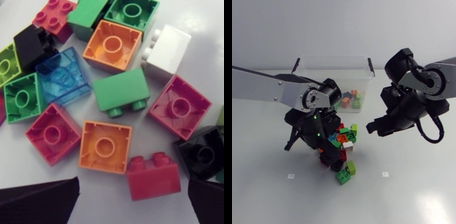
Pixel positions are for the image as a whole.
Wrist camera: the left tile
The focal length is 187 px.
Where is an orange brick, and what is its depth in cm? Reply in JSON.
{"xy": [105, 147], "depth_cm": 12.4}
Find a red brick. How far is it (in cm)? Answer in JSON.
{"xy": [153, 178], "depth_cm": 11.1}
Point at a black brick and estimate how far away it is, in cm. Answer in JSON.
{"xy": [202, 154], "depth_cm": 12.6}
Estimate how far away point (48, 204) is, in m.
0.073
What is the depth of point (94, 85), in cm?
10.8
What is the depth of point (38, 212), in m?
0.063
